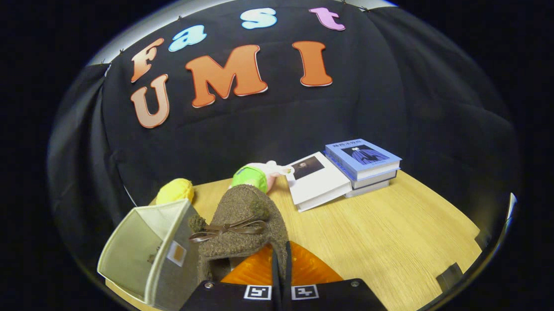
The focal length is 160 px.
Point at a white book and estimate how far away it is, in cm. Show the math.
Position in the image: (317, 180)
Opposite edges: (290, 190), (339, 169)
Size in the image = √((339 − 290)² + (190 − 169)²) = 53 px
True size ≈ 16.1 cm
Depth = focal length × true size / size in the image = 160 × 16.1 / 53 = 48.6 cm
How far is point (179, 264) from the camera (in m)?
0.159
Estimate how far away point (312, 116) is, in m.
0.703
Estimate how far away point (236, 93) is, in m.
0.610
